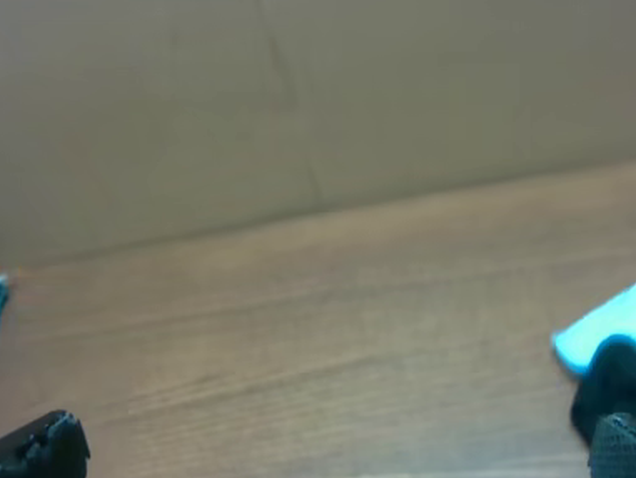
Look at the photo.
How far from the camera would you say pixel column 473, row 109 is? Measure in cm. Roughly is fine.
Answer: 64 cm
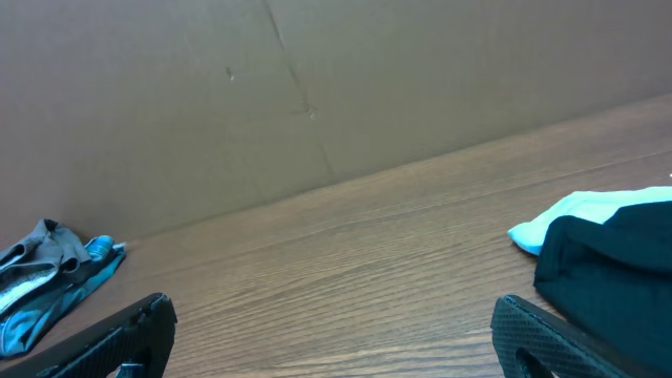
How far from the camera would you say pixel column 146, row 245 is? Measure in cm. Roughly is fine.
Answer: 69 cm
